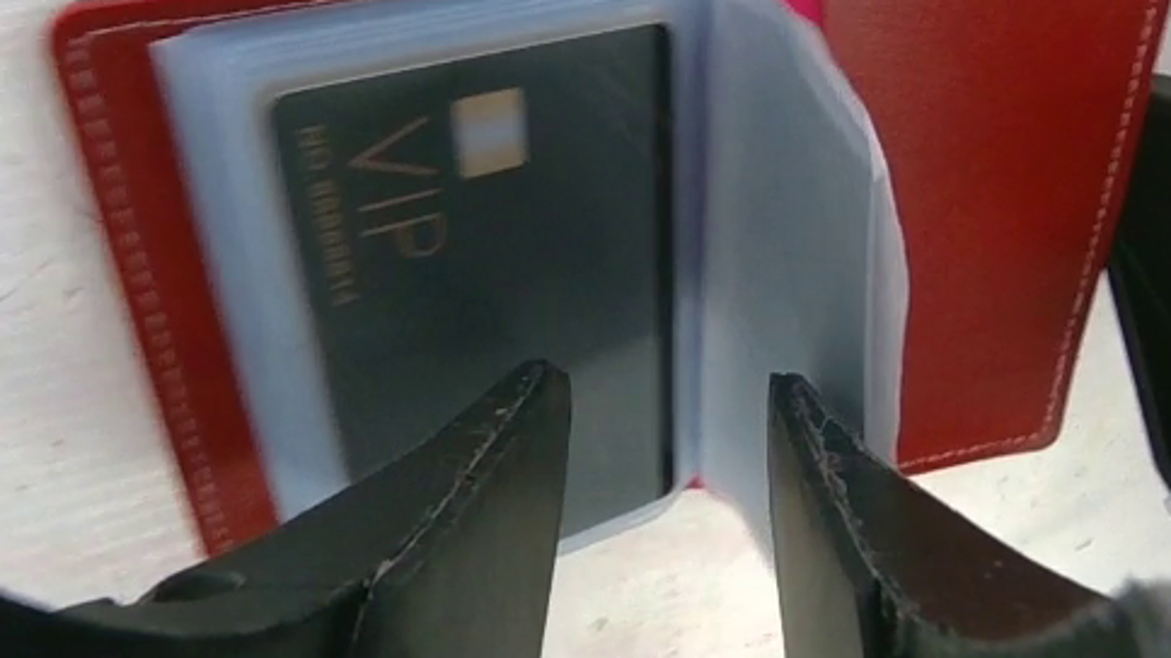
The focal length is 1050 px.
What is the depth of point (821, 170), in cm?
14.4
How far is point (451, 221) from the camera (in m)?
0.144
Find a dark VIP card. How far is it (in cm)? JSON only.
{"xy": [480, 163], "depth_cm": 14.2}
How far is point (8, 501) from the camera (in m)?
0.142
